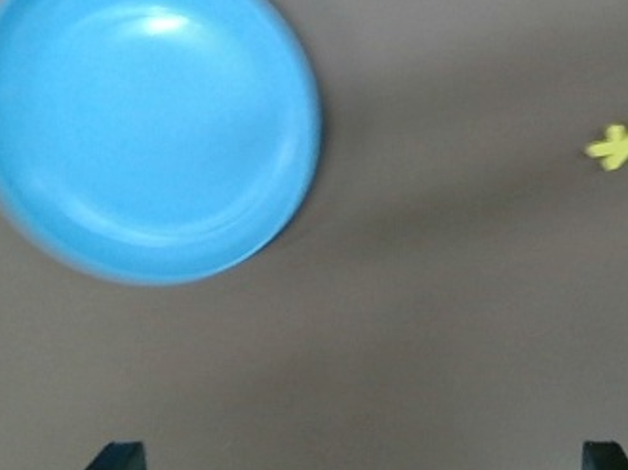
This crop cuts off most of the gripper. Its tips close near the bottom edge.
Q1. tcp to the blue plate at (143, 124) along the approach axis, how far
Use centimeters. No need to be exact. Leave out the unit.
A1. 28

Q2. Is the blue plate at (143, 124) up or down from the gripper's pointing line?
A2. up

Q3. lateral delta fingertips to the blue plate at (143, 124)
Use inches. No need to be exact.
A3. 6 left

